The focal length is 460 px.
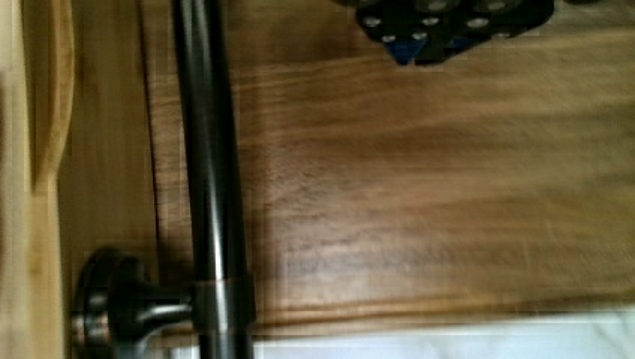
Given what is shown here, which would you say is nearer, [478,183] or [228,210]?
[228,210]

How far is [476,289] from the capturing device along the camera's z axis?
0.823 feet

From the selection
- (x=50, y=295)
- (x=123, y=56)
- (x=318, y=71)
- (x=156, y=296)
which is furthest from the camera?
(x=318, y=71)

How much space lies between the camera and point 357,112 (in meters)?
0.263

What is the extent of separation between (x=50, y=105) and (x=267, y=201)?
118mm

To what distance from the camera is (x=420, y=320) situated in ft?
0.821

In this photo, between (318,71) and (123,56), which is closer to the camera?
(123,56)

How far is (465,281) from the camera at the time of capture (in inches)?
9.90

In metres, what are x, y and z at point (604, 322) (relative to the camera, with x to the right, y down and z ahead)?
(0.155, 0.082, 0.256)

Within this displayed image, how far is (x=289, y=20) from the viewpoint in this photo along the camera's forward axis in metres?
0.271

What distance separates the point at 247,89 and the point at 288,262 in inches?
4.01

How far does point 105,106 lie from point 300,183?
0.345 ft

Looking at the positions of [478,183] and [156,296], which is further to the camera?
[478,183]

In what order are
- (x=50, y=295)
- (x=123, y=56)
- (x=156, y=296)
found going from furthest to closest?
(x=123, y=56)
(x=156, y=296)
(x=50, y=295)

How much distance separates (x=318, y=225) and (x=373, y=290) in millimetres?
47

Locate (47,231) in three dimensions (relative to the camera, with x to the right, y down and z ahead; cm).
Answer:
(-9.7, 2.0, 16.2)

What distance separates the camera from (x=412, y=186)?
0.258 meters

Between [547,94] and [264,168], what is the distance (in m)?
0.165

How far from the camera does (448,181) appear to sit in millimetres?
257

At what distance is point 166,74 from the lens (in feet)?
0.879

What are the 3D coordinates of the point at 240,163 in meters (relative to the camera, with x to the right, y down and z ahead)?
(-0.048, -0.006, 0.263)

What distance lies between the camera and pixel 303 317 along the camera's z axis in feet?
0.826

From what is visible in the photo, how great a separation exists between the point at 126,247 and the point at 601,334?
0.254m
